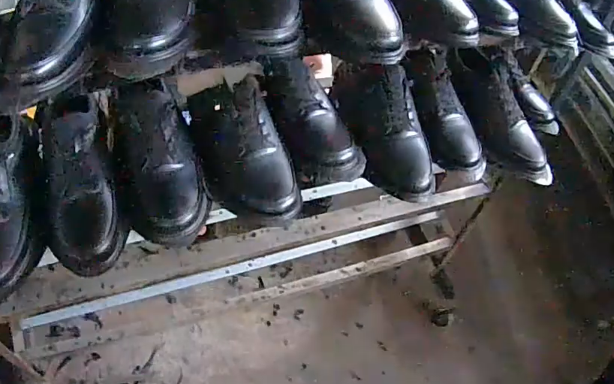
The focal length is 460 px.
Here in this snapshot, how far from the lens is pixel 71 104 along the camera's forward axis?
567 millimetres

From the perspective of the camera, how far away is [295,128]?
0.648 m

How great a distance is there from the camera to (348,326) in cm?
132.9

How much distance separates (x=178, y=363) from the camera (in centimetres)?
118.6

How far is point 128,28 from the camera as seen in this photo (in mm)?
427

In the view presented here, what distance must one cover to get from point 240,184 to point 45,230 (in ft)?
0.874

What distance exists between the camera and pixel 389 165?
66.9 cm

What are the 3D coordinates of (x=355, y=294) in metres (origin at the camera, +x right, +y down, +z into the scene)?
(0.149, 0.311, 1.372)

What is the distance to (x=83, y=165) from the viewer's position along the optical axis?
0.545 metres

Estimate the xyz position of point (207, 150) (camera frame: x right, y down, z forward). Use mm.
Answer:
(-133, -58, 612)

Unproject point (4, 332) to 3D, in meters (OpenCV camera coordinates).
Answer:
(-0.723, 0.323, 0.886)

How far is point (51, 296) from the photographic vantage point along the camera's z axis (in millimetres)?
912

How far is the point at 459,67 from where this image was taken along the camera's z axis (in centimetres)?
79.5
